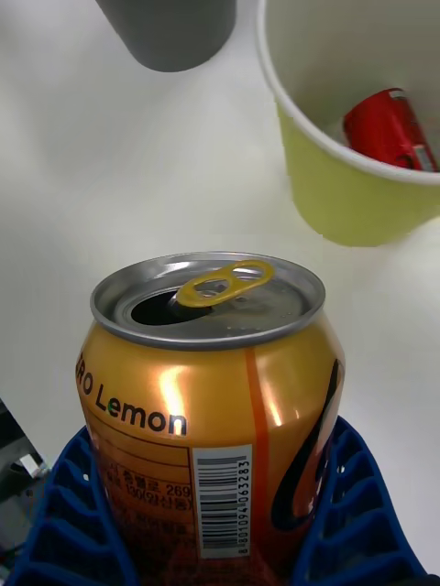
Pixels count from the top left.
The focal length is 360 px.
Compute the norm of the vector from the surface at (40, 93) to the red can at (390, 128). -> Around 486 mm.
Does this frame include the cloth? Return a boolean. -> False
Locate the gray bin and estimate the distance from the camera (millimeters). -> (170, 31), 398 mm
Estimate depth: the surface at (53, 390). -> Around 444 mm.
